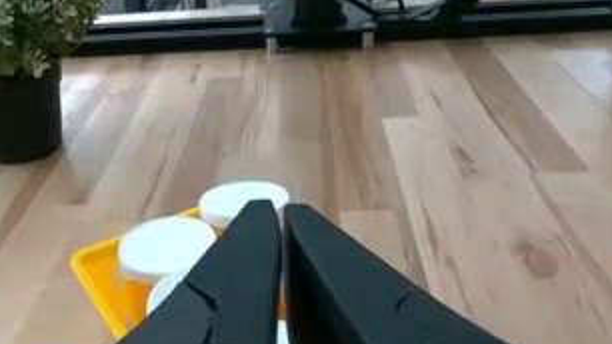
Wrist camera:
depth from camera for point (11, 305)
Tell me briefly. 36.2 cm or so.
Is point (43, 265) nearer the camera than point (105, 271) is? No
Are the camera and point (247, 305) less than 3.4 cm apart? No
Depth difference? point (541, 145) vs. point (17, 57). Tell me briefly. By about 8.7 cm.
